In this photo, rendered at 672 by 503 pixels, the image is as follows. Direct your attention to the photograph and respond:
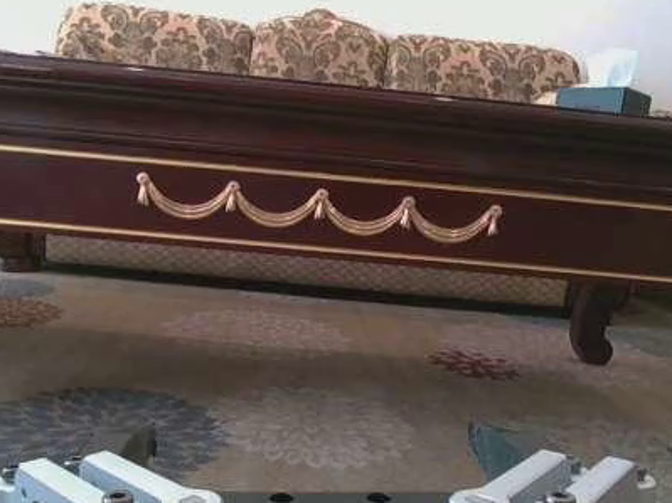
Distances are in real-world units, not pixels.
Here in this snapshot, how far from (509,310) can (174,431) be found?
4.663 ft

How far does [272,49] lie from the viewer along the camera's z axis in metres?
2.554

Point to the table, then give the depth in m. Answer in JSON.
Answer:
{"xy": [305, 153], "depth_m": 0.805}

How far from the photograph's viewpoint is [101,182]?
0.790 m

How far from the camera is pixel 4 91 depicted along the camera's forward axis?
0.751m

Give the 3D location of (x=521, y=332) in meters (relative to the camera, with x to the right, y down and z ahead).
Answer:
(0.519, 0.230, 1.898)

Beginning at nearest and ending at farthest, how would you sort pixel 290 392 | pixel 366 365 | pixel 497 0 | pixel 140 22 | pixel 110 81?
pixel 110 81
pixel 290 392
pixel 366 365
pixel 140 22
pixel 497 0

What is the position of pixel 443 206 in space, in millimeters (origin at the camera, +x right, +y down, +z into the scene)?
(132, -56, 834)

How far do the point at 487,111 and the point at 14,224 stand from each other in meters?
0.583

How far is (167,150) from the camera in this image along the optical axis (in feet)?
2.595

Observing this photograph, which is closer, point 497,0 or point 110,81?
point 110,81

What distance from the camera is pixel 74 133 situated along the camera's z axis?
77.4 centimetres

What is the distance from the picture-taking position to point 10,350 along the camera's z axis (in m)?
1.235

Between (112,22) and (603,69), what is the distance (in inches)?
74.86

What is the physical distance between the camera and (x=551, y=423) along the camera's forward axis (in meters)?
1.187

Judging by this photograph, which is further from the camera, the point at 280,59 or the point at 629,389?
the point at 280,59

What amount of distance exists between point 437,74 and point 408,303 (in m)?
0.972

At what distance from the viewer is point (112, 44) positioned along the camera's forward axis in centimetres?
246.2
